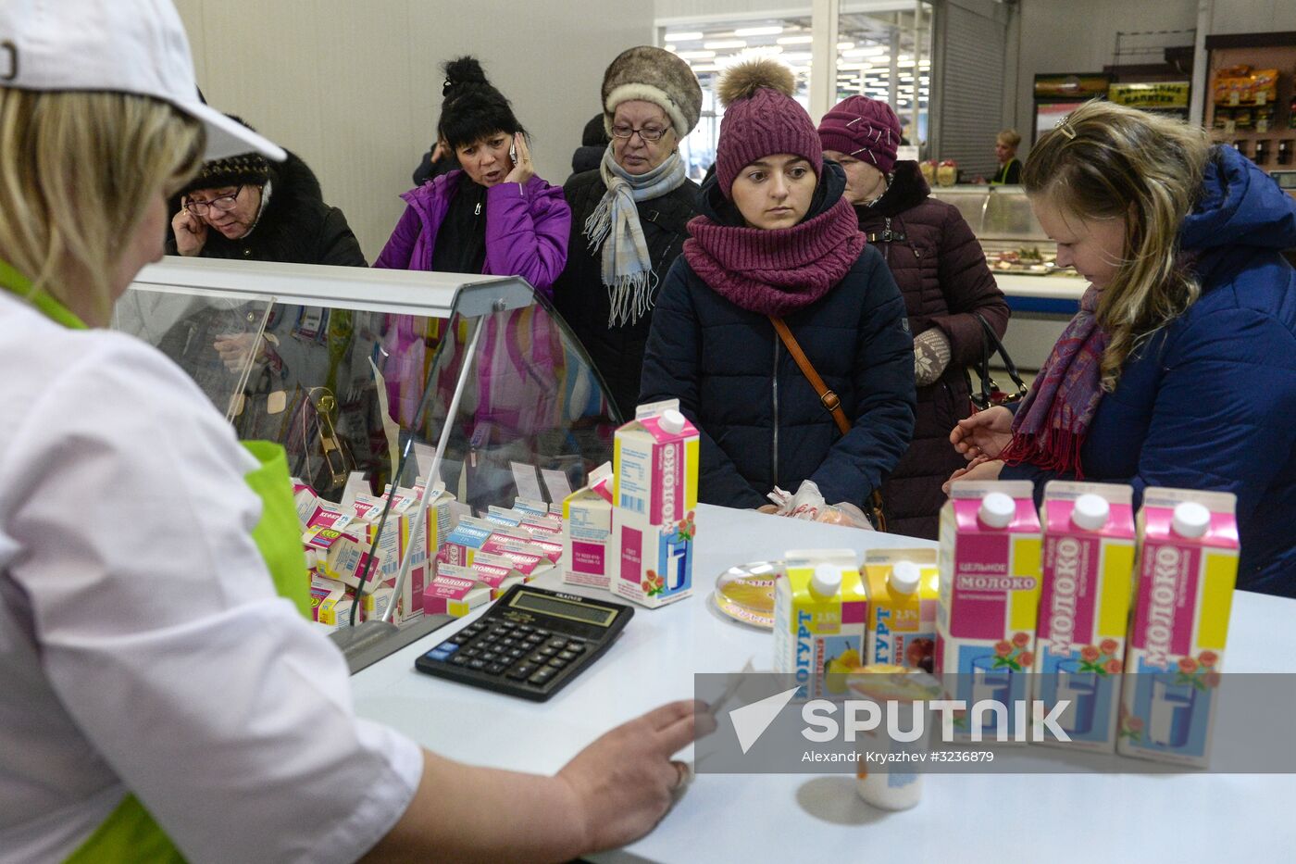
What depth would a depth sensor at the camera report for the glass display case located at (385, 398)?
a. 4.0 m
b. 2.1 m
b
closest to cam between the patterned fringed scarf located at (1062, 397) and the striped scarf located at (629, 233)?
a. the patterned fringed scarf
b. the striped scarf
a
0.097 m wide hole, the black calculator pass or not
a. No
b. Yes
a
